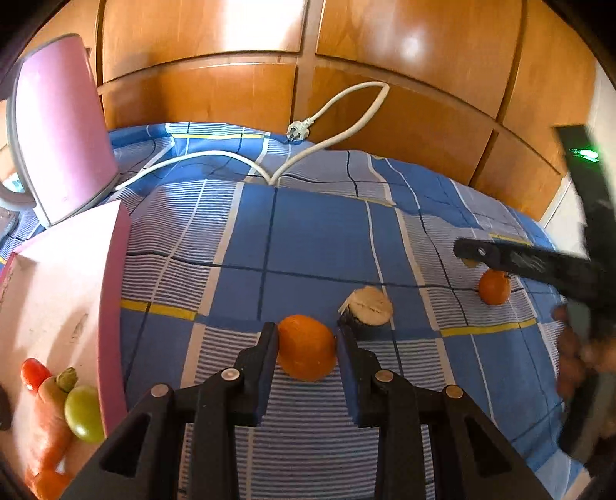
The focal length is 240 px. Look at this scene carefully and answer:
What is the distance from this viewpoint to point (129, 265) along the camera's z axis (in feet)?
0.501

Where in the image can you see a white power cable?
(215, 152)

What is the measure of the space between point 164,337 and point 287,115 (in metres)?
0.351

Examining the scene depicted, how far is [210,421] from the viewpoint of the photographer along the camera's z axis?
0.165ft

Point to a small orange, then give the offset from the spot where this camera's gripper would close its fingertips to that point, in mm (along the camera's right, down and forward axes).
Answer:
(494,287), offset (184, -16, 46)

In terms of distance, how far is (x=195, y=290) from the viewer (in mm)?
153

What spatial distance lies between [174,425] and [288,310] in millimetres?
110

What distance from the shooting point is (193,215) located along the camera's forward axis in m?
0.203

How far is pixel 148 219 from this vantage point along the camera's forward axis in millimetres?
192

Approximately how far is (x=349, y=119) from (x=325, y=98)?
54mm

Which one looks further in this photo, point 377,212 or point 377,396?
point 377,212

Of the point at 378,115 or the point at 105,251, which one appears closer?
the point at 105,251

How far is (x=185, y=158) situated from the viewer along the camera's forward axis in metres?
0.280

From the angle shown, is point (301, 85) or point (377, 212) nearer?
point (377, 212)

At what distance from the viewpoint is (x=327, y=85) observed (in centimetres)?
28.2

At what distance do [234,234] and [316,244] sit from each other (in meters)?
0.071

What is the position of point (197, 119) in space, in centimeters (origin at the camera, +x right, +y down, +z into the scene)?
(-18.0, -24.7, 30.5)

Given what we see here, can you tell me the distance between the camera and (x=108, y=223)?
14.3cm

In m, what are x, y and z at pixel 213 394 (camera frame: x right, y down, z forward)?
(-0.028, 0.039, 0.062)

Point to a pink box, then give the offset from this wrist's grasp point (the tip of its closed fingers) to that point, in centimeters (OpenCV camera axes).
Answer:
[112,292], offset (-12.9, -1.8, -1.3)
